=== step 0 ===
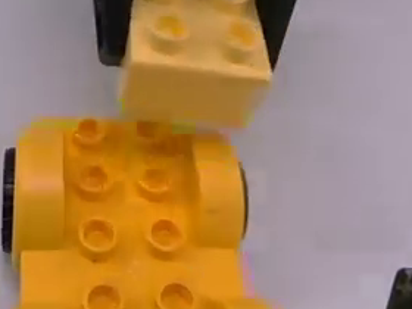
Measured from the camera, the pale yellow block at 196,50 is 13 cm away.
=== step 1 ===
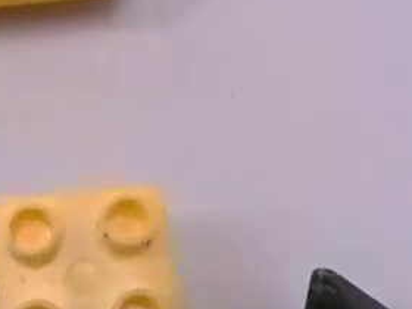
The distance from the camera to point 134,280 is 10 cm.
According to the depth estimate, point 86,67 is 14 cm from the camera.
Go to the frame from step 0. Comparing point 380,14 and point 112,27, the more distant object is point 380,14.
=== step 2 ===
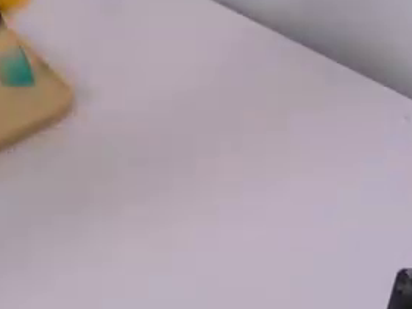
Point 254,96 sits 51 cm from the camera.
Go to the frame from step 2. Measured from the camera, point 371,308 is 36 cm away.
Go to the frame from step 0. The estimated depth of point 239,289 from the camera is 14 cm.
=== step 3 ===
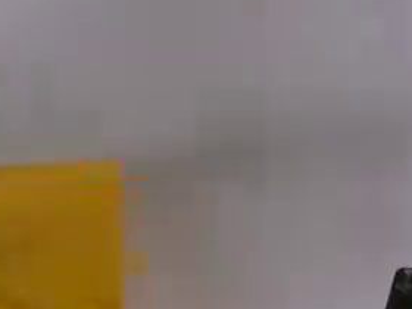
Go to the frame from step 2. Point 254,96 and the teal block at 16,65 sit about 24 cm from each other.
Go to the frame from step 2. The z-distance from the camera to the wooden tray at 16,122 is 52 cm.
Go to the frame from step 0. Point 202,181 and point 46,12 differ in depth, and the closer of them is point 202,181.
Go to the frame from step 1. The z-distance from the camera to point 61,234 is 10 cm.
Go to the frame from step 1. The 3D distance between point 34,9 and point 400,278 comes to 11 cm.
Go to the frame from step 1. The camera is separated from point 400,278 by 13 cm.
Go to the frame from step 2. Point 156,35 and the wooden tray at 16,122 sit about 18 cm from each other.
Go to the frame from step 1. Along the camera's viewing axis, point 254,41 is 15 cm out.
